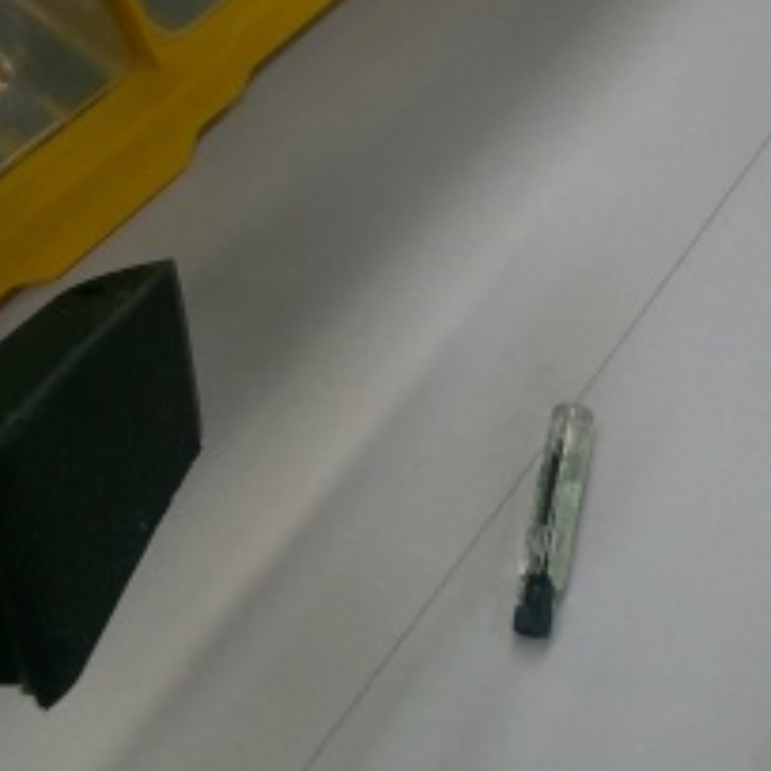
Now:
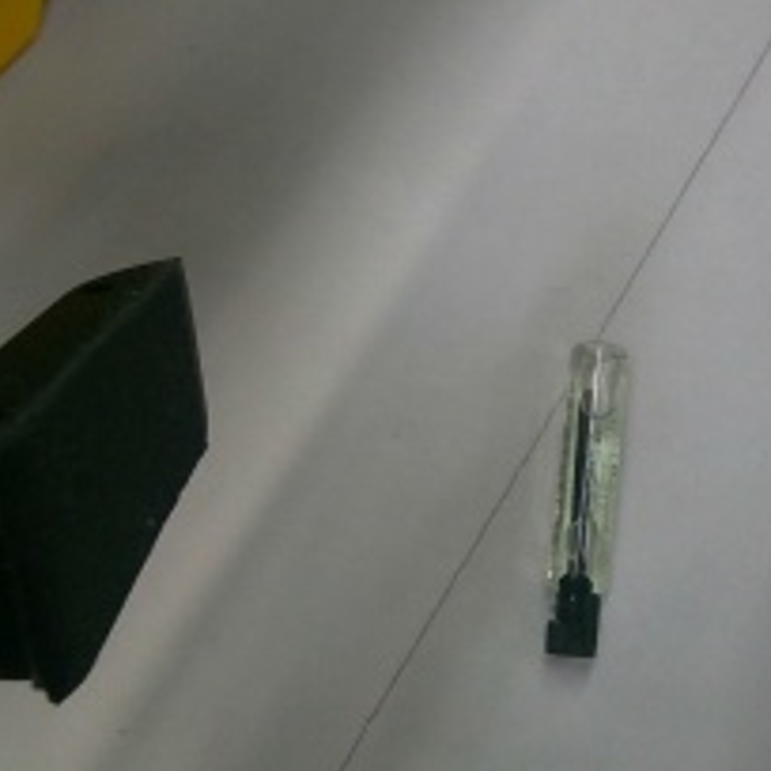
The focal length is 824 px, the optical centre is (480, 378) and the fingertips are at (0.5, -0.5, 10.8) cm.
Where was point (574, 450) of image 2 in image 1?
[546, 482]
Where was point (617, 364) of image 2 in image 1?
[586, 422]
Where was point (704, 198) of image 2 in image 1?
[668, 305]
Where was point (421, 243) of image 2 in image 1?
[447, 329]
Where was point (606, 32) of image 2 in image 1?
[603, 181]
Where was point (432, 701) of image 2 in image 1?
[423, 663]
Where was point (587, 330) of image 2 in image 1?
[569, 397]
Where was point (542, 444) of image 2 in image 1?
[526, 478]
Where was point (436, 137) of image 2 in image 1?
[466, 252]
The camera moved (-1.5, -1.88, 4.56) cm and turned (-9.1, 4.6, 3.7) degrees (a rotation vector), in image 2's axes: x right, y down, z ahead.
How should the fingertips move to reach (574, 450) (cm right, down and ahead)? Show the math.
In image 1: (546, 482)
Lens distortion: small
Corrected for the turn = (546, 482) rotated by (9.1, -4.6, -3.7) degrees = (482, 348)
Disparity in y = 348 − 450 = -102 px
Pixels from centre = 348 − 378 = -30 px
Depth = (focal length × move down − pixels from centre × move ahead) ÷ disparity = (824 × (-1.88) − (-30) × 4.56) ÷ (-102) = (-1549.12 − (-136.8)) ÷ (-102) = -1412.32 ÷ (-102) = 13.8 cm
Right of the camera = (x − centre x) × depth ÷ focal length = (574 − 480) × 13.8 ÷ 824 = 1.6 cm
Down from the camera = (y − centre y) × depth ÷ focal length = (450 − 378) × 13.8 ÷ 824 = 1.2 cm
From the fingertips = (right, down, depth) − fingertips = (1.6, 1.2, 13.8) − (0.5, -0.5, 10.8) = (1.1, 1.7, 3.0) cm
Between the fingers? no
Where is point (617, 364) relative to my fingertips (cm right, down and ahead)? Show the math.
In image 1: (586, 422)
Lens distortion: small
Corrected for the turn = (586, 422) rotated by (9.1, -4.6, -3.7) degrees = (518, 286)
Disparity in x = 518 − 617 = -99 px
Pixels from centre = 518 − 480 = 38 px
Depth = (focal length × move right − pixels from centre × move ahead) ÷ disparity = (824 × (-1.5) − 38 × 4.56) ÷ (-99) = (-1236 − 173.28) ÷ (-99) = -1409.28 ÷ (-99) = 14.2 cm
Right of the camera = (x − centre x) × depth ÷ focal length = (617 − 480) × 14.2 ÷ 824 = 2.4 cm
Down from the camera = (y − centre y) × depth ÷ focal length = (364 − 378) × 14.2 ÷ 824 = -0.2 cm
From the fingertips = (right, down, depth) − fingertips = (2.4, -0.2, 14.2) − (0.5, -0.5, 10.8) = (1.9, 0.3, 3.4) cm
Between the fingers? no
